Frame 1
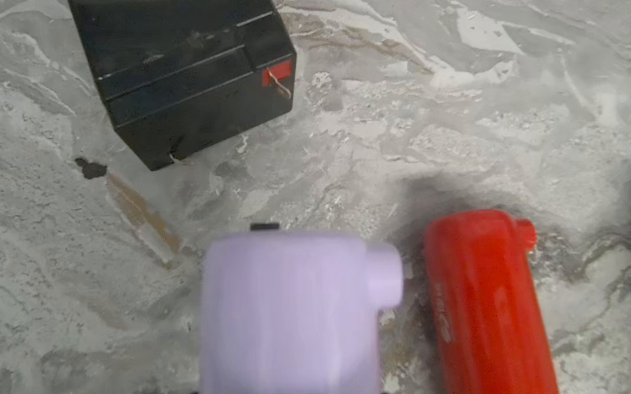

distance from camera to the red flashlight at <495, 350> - 6 inches
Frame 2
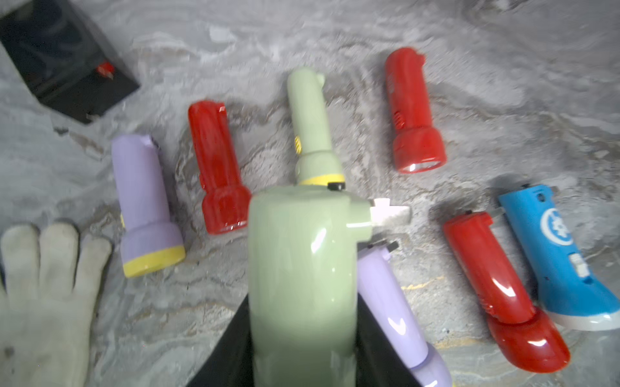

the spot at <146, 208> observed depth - 8 inches
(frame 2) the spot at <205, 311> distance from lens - 8 inches
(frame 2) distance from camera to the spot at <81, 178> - 9 inches
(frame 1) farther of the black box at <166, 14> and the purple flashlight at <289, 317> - the black box
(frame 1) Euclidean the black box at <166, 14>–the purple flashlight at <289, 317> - 5 inches
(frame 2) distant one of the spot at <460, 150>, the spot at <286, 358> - the spot at <460, 150>
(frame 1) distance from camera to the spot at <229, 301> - 3 inches
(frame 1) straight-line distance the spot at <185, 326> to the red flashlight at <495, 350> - 5 inches
